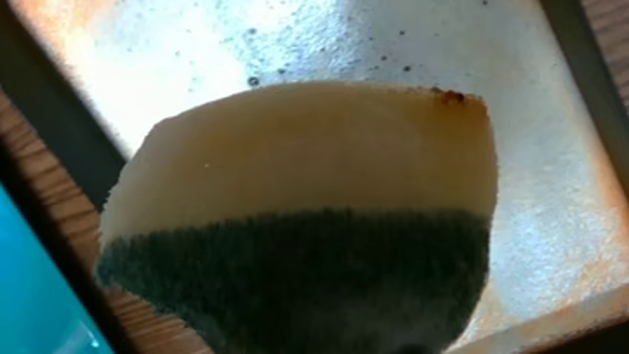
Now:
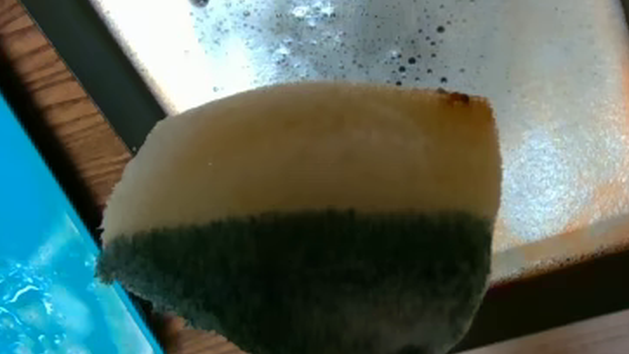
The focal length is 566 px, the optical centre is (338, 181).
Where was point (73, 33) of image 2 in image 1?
[86, 157]
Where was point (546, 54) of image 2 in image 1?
[521, 148]
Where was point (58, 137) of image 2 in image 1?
[71, 247]
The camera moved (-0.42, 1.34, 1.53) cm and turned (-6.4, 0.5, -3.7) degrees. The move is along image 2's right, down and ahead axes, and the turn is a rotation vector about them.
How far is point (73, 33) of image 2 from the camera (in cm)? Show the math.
Same point in image 1: (86, 157)
Lens distortion: small
Without the rotation = (86, 157) rotated by (6.4, -0.5, 3.7) degrees = (81, 76)
Shift in y = 76 - 33 = 43 px
Pixels from centre = 76 - 181 = -105 px
Depth = (focal length * move down - pixels from centre * move ahead) / shift = (566 * 1.34 - (-105) * 1.53) / 43 = (758.44 - (-160.65)) / 43 = 919.09 / 43 = 21.4 cm
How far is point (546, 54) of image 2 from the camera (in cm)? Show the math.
Same point in image 1: (521, 148)
Lens distortion: small
Without the rotation = (521, 148) rotated by (6.4, -0.5, 3.7) degrees = (521, 96)
Shift in y = 96 - 54 = 42 px
Pixels from centre = 96 - 181 = -85 px
Depth = (focal length * move down - pixels from centre * move ahead) / shift = (566 * 1.34 - (-85) * 1.53) / 42 = (758.44 - (-130.05)) / 42 = 888.49 / 42 = 21.2 cm
